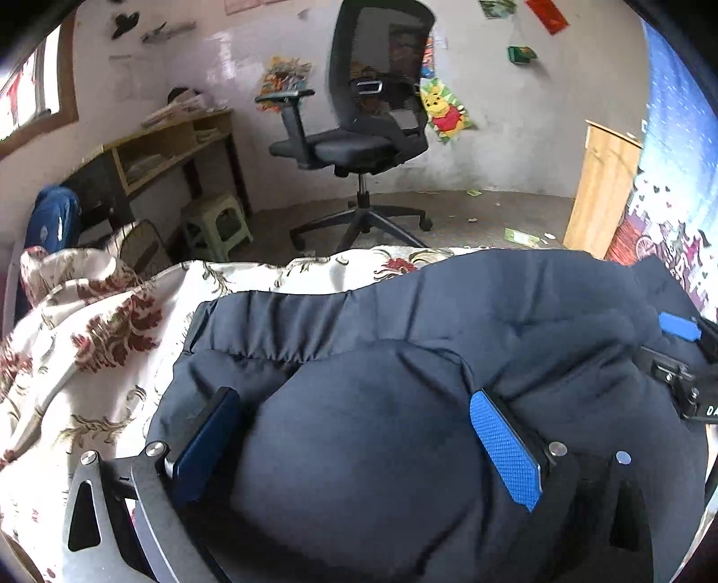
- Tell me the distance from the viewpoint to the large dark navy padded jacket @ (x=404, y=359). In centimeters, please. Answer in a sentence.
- The large dark navy padded jacket @ (x=404, y=359) appears at a camera distance of 13.7 cm.
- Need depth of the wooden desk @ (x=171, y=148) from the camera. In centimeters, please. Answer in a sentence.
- Measured from the camera, the wooden desk @ (x=171, y=148) is 68.0 cm away.
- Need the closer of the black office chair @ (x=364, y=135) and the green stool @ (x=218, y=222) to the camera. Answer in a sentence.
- Between the black office chair @ (x=364, y=135) and the green stool @ (x=218, y=222), the one closer to the camera is the black office chair.
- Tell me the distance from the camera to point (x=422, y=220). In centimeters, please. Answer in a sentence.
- Judging by eye, point (x=422, y=220) is 125.9 cm from the camera.
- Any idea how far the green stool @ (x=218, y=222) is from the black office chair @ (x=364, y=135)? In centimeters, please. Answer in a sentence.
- The actual distance between the green stool @ (x=218, y=222) and the black office chair @ (x=364, y=135) is close to 82.1 cm.
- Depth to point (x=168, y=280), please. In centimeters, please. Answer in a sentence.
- The depth of point (x=168, y=280) is 31.3 cm.
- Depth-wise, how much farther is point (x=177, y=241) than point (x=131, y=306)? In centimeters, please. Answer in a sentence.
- With point (x=131, y=306) set to zero depth, point (x=177, y=241) sits at 95.1 cm.
